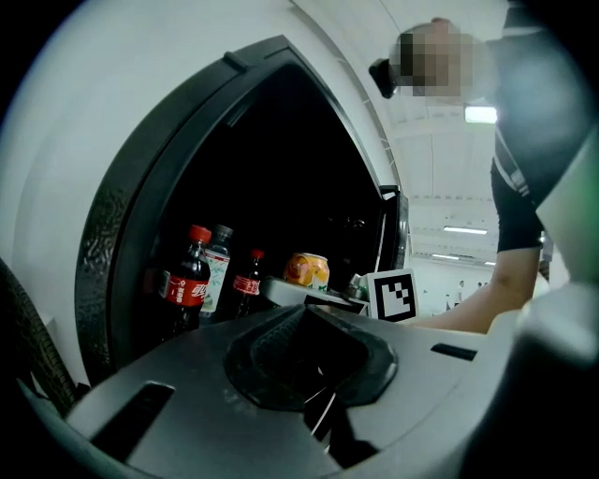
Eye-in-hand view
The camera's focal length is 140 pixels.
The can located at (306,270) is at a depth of 17 centimeters.
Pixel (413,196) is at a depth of 254 centimeters.
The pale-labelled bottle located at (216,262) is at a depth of 23 centimeters.
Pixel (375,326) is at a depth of 7 centimeters.
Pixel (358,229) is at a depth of 30 centimeters.
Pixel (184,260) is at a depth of 13 centimeters.
